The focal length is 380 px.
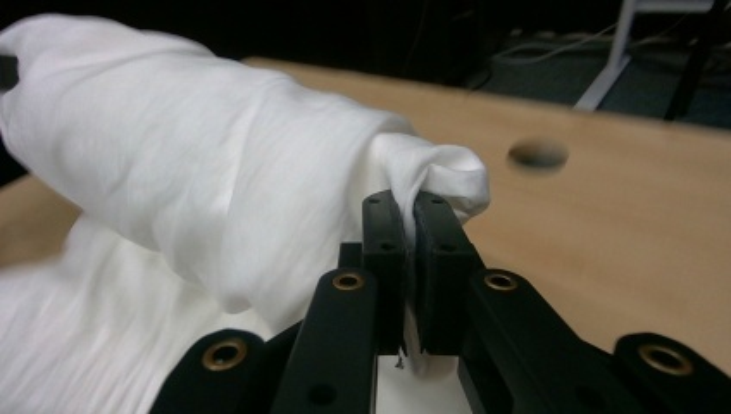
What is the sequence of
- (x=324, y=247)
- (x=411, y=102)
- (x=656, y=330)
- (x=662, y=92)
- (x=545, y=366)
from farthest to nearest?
(x=662, y=92)
(x=411, y=102)
(x=656, y=330)
(x=324, y=247)
(x=545, y=366)

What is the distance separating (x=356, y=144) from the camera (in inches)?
5.04

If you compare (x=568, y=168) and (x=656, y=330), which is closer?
(x=656, y=330)

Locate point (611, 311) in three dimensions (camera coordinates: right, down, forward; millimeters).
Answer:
(145, 62, 219)

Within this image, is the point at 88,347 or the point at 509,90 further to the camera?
the point at 509,90

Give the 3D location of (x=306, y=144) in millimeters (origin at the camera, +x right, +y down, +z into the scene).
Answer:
(-22, -23, 138)

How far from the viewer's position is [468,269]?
0.243ft

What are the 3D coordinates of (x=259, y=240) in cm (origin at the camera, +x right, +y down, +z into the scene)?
(-3.9, 1.3, 13.9)

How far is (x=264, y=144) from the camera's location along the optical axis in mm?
147

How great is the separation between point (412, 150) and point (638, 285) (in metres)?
0.20

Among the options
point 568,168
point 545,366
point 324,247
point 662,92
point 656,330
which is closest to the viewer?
point 545,366

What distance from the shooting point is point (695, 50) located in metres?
0.97

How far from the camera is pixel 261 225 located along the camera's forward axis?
0.14 meters

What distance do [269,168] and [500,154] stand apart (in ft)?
0.84

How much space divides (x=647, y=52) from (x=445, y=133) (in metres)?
1.81

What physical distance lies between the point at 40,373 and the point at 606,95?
174.9 centimetres

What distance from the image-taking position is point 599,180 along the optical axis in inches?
11.66

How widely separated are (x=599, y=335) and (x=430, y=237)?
7.40 inches

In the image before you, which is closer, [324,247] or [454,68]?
[324,247]

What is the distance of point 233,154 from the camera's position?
0.508 feet

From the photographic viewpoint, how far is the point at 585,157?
31.8 cm

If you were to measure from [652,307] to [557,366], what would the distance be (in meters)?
0.22

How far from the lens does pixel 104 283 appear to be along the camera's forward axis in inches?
10.93
